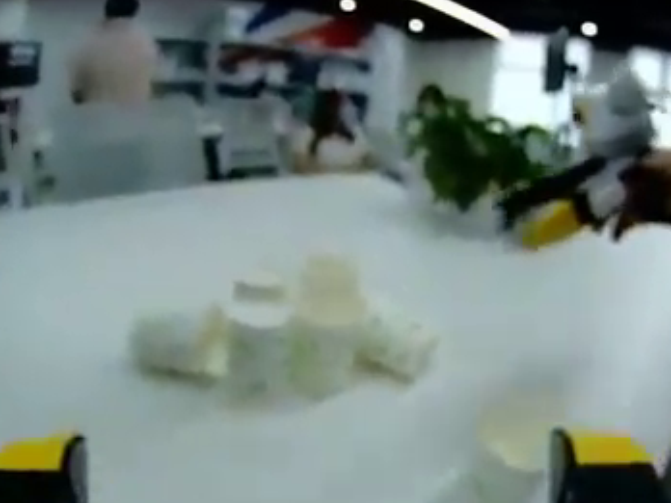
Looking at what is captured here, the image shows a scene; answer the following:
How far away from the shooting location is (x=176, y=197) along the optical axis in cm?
102.4

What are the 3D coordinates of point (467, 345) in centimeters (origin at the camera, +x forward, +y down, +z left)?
(48.0, 11.4, -16.4)

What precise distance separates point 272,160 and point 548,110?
13.238ft

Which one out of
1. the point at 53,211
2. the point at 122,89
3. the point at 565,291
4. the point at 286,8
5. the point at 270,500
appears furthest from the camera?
the point at 286,8

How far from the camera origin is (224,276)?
1.967 feet

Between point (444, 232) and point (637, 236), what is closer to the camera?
point (444, 232)

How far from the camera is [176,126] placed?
110.1 cm

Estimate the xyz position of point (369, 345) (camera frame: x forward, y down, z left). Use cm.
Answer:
(40.6, 9.5, -3.5)

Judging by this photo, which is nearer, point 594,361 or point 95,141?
point 594,361

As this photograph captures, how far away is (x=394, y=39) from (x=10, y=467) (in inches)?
273.80

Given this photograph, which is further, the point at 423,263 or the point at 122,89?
the point at 122,89

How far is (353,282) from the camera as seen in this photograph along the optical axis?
440 mm

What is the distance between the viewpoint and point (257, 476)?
275 millimetres

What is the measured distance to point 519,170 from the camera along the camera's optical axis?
2.774 ft

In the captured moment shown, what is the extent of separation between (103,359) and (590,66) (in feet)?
19.591

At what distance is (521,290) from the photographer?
0.657 meters

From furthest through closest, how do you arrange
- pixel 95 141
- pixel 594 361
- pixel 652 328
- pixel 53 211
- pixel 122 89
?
pixel 122 89, pixel 95 141, pixel 53 211, pixel 652 328, pixel 594 361

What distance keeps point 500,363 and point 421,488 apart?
21.9 cm

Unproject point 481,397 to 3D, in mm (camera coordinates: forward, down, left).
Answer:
(387, 148, -152)

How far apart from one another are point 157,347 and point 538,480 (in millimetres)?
338

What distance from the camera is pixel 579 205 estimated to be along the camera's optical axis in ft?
0.926

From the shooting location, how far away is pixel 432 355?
0.456m

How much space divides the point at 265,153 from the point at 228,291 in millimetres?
2691
